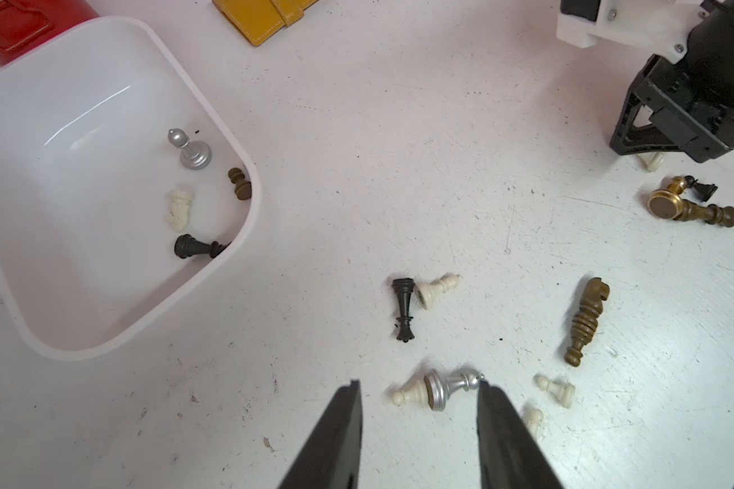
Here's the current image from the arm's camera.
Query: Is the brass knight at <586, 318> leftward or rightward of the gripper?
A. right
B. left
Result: A. right
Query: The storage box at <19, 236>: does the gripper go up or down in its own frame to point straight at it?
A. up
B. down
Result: B. down
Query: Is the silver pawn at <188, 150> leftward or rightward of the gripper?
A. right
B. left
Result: B. left
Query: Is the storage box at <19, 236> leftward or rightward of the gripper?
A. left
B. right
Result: A. left
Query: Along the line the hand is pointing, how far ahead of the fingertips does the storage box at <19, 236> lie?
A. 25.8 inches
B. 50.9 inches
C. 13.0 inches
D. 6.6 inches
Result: D. 6.6 inches
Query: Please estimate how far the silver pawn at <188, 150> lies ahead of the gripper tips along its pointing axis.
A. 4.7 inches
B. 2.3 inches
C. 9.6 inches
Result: C. 9.6 inches
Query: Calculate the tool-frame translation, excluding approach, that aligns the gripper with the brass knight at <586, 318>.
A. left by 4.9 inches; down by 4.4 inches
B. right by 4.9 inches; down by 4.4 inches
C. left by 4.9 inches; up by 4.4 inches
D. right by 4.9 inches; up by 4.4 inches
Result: B. right by 4.9 inches; down by 4.4 inches
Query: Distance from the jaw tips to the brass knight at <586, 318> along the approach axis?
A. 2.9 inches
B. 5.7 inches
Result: B. 5.7 inches
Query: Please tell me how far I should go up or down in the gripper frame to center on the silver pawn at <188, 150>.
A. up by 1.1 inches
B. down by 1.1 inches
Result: B. down by 1.1 inches
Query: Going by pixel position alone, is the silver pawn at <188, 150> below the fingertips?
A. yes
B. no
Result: B. no
